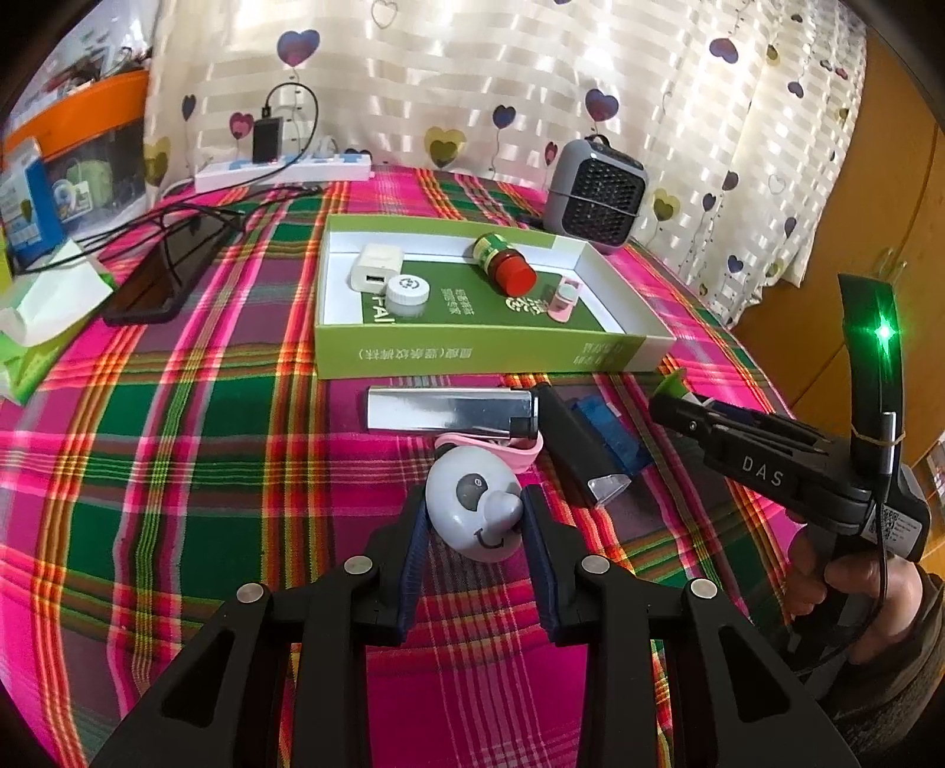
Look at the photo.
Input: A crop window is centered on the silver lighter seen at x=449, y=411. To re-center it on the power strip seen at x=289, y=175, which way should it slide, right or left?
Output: left
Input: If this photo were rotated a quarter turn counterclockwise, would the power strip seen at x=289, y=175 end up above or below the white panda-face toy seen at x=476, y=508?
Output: below
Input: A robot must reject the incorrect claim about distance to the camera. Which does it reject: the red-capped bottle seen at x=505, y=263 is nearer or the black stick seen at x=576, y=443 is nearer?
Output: the red-capped bottle is nearer
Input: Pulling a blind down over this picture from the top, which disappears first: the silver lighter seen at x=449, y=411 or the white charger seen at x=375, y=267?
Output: the white charger
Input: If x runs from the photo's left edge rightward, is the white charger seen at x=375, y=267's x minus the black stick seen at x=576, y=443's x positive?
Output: no
